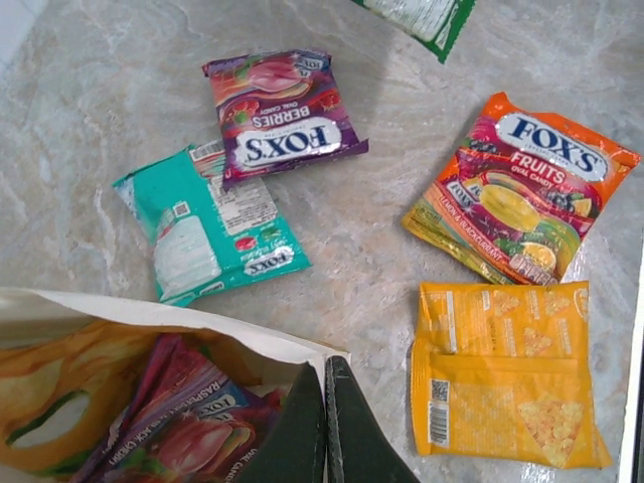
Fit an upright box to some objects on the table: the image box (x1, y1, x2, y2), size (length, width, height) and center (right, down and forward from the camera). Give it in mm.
- yellow snack packet: [412, 340, 611, 468], [125, 76, 32], [133, 120, 290] mm
- orange candy packet: [411, 282, 612, 468], [128, 124, 33], [135, 96, 297] mm
- yellow snack packet: [418, 282, 589, 361], [123, 55, 33], [138, 62, 307] mm
- orange candy packet: [403, 93, 641, 285], [166, 129, 25], [170, -44, 342] mm
- green packet: [114, 141, 311, 306], [149, 125, 39], [-103, -17, 358] mm

